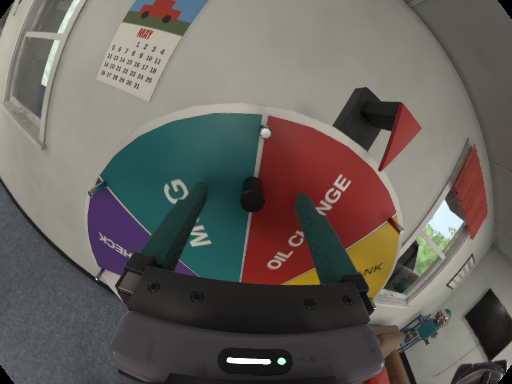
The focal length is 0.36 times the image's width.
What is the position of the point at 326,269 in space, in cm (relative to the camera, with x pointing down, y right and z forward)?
(4.1, 3.7, 8.8)

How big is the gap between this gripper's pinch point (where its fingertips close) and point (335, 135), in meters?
0.103

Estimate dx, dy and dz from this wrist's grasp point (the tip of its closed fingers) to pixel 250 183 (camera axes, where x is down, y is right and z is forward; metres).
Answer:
(-0.011, -0.002, 0.001)

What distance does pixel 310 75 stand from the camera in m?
0.474

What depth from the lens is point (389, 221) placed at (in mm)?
208

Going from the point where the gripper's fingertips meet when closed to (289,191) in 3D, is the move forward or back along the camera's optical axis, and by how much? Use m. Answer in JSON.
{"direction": "forward", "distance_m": 0.025}

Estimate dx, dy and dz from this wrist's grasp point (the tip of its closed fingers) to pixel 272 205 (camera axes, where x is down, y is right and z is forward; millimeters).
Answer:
(11, 21, 32)

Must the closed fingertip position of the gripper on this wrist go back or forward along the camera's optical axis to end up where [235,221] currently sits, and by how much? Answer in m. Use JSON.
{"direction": "forward", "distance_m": 0.040}

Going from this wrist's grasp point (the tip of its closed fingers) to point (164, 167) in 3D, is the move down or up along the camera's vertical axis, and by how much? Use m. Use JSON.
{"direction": "up", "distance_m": 0.030}

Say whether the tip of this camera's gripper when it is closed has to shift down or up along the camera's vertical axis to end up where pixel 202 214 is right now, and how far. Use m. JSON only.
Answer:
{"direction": "down", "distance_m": 0.022}

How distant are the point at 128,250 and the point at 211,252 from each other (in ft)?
0.466

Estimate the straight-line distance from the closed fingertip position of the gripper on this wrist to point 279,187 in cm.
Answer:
3.7

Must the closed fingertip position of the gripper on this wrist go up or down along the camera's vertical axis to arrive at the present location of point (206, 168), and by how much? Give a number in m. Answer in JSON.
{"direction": "up", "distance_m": 0.027}

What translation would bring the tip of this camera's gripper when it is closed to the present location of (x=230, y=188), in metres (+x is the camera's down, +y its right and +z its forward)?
(-0.007, -0.023, 0.023)

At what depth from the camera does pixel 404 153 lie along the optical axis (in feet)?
1.867

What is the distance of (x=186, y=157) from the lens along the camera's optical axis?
0.581 feet

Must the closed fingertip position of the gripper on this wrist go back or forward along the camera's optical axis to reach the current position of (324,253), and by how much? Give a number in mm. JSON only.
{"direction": "back", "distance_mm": 73}

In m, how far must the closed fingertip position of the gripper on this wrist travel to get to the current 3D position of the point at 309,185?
0.065

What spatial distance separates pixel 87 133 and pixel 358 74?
1.046m

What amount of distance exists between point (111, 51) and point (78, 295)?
1532 millimetres
